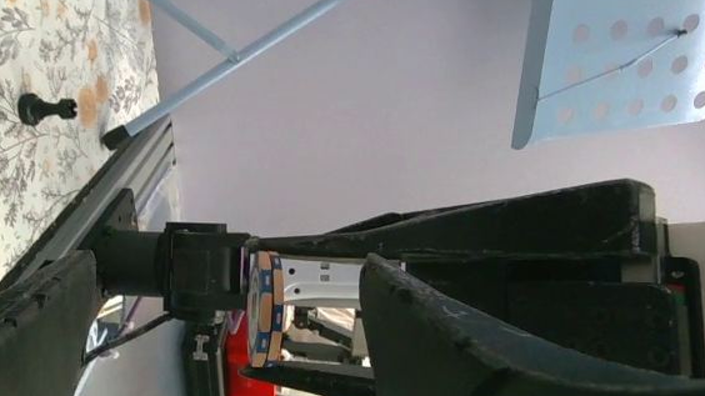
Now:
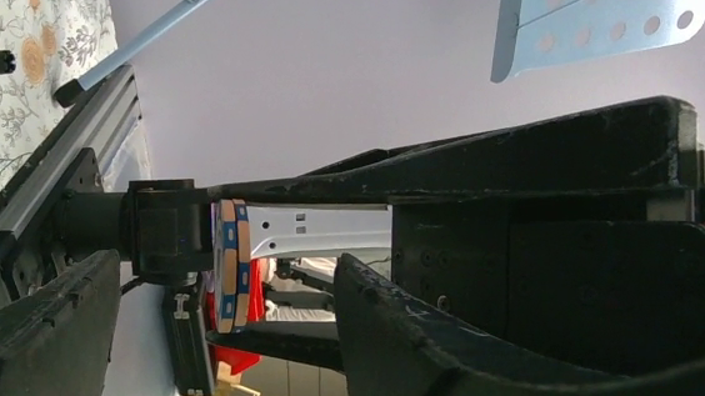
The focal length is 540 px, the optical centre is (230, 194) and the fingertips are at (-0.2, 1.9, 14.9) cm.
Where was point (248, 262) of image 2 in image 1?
[281, 305]
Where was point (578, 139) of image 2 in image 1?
[560, 211]
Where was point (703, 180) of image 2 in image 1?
[667, 249]
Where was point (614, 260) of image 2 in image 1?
[595, 312]
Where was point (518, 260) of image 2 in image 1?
[516, 309]
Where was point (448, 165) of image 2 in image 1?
[452, 229]
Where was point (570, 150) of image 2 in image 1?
[559, 218]
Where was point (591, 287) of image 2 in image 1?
[577, 335]
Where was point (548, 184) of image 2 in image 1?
[540, 245]
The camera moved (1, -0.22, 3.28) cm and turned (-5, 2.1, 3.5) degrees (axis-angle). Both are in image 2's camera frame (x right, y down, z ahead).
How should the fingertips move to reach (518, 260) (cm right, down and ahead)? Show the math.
Match in image 1: (516, 309)
Lens distortion: small, but there's too little parallax to triangulate reliably
Depth by eye: about 15.6 cm
Right of the camera = (x - centre x) * depth / focal length = (518 - 230) * 15.6 / 540 = 8.3 cm
Down from the camera = (y - centre y) * depth / focal length = (260 - 194) * 15.6 / 540 = 1.9 cm
From the fingertips = (right, down, depth) - fingertips = (8.3, 1.9, 15.6) - (-0.2, 1.9, 14.9) = (8.5, 0.0, 0.7) cm
Is that point where the fingertips would close? no
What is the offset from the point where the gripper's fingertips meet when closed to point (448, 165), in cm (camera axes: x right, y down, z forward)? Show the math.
Match in image 1: (452, 229)
Lens distortion: too large to triangulate
Depth by eye: about 14.8 cm
Right of the camera = (x - centre x) * depth / focal length = (448 - 230) * 14.8 / 540 = 6.0 cm
Down from the camera = (y - centre y) * depth / focal length = (165 - 194) * 14.8 / 540 = -0.8 cm
From the fingertips = (right, down, depth) - fingertips = (6.0, -0.8, 14.8) - (-0.2, 1.9, 14.9) = (6.2, -2.7, -0.1) cm
Is that point where the fingertips would close? no
